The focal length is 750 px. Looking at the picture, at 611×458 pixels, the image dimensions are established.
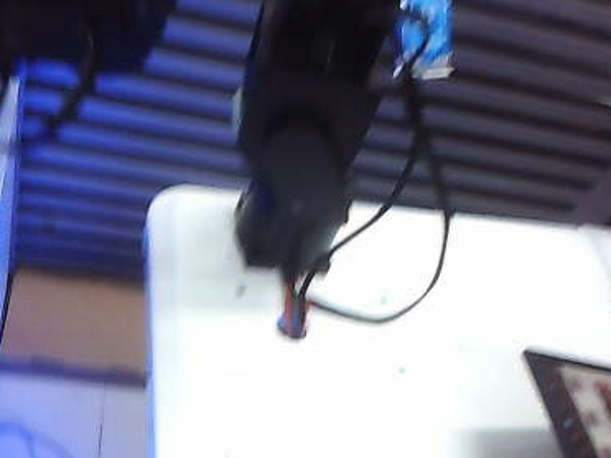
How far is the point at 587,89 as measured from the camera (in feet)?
3.91

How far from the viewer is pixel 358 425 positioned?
412mm

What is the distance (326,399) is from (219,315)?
0.08 m

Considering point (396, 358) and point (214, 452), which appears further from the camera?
point (396, 358)

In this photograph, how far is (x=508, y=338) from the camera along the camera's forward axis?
1.631ft

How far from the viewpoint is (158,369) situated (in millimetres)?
392

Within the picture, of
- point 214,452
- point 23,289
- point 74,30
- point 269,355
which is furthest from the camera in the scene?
point 23,289

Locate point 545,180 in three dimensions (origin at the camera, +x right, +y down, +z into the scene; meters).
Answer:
(0.408, -0.081, 1.333)

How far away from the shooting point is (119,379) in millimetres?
1214

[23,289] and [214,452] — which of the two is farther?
[23,289]

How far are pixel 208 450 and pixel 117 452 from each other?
0.86m

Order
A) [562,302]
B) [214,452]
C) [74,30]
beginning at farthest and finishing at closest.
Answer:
[562,302] → [214,452] → [74,30]

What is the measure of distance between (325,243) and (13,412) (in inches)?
35.65

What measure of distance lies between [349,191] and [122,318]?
0.98m

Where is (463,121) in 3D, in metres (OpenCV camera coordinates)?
(0.245, -0.167, 1.212)

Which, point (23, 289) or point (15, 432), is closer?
point (15, 432)

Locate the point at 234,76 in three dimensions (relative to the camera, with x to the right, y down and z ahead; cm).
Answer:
(-9.6, -20.5, 101.6)

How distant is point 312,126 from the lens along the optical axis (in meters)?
0.36

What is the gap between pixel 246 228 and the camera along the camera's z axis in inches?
17.57

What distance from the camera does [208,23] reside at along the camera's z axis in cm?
95.6

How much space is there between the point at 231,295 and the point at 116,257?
88.4cm

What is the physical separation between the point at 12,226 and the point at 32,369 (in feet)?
0.78

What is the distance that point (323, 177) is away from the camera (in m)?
0.37
